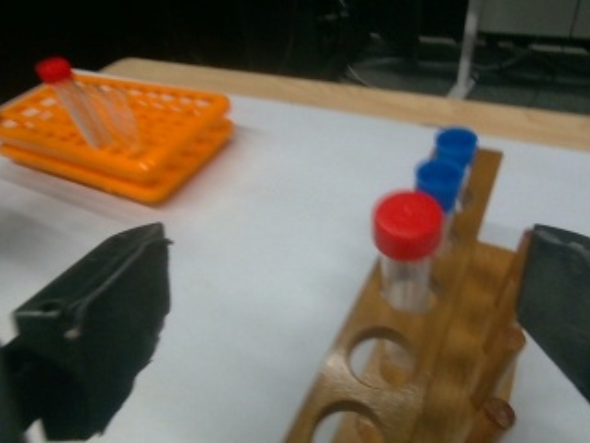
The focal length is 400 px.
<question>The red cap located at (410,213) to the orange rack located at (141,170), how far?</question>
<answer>25.2 centimetres</answer>
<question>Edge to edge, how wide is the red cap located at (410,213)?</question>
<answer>1.9 centimetres</answer>
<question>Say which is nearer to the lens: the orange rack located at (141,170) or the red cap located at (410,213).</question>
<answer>the red cap</answer>
